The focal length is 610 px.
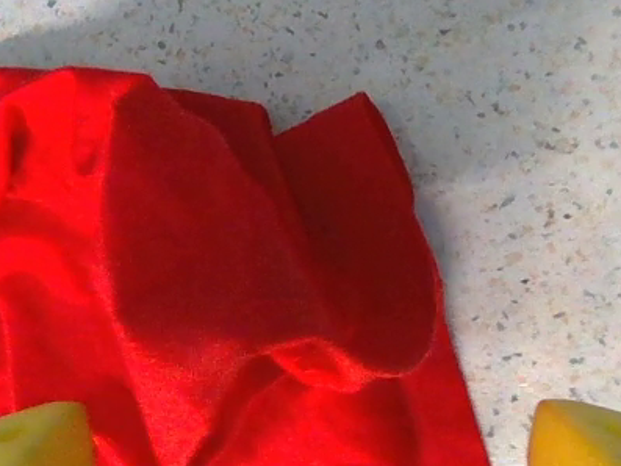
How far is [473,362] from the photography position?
0.618ft

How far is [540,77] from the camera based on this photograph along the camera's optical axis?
173 mm

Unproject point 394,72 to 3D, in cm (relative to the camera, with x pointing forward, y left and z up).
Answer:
(18.6, -2.6, 4.9)

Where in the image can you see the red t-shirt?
[191,296]

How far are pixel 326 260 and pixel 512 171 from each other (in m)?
0.06

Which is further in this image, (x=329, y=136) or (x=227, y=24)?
(x=227, y=24)

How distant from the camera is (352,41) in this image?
18.9 centimetres

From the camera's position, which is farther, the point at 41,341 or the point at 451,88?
the point at 41,341

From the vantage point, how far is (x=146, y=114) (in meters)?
0.14

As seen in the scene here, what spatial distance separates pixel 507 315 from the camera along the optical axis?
7.23 inches

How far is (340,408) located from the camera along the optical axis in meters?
0.19

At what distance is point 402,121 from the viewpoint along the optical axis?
0.19 m

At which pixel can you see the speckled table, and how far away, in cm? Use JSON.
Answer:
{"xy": [502, 13], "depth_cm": 17.4}

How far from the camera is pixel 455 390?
0.622ft

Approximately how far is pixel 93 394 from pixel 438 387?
0.401 ft

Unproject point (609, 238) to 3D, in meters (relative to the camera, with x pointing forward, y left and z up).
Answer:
(0.173, -0.084, -0.001)

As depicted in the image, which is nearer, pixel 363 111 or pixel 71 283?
pixel 363 111

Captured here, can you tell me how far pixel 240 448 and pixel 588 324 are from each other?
114 millimetres
